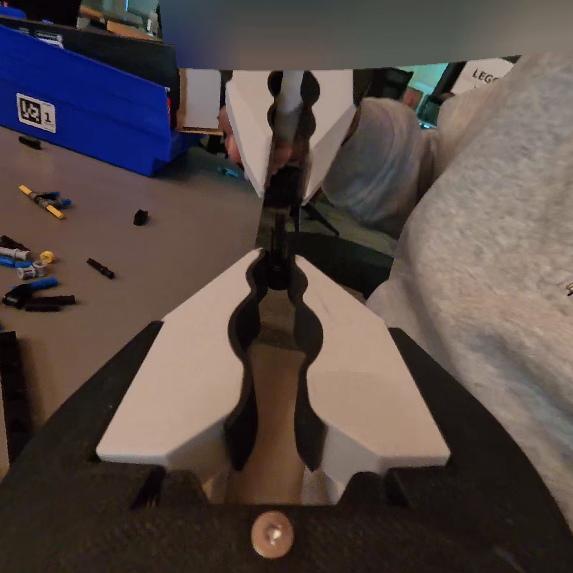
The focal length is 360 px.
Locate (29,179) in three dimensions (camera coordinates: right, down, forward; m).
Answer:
(-0.241, -0.099, 0.329)

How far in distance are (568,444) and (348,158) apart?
0.25 m

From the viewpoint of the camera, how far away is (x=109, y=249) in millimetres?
281

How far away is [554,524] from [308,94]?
0.20 m

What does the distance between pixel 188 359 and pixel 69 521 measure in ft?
0.12

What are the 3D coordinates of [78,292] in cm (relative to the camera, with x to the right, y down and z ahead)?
(-13.6, 0.4, 22.9)

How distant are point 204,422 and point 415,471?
0.129ft

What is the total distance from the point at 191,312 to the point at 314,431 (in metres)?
0.05

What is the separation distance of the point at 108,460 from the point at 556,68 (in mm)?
274

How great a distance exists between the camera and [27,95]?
383 millimetres

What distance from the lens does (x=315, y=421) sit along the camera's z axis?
2.79 inches

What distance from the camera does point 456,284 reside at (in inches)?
7.43

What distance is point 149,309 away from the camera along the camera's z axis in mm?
240

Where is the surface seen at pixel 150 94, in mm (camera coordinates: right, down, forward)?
(-143, -200, 374)

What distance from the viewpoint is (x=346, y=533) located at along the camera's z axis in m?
0.05

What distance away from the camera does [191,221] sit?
1.221ft

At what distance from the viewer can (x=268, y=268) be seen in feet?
0.45

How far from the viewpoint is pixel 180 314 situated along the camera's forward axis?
98 millimetres
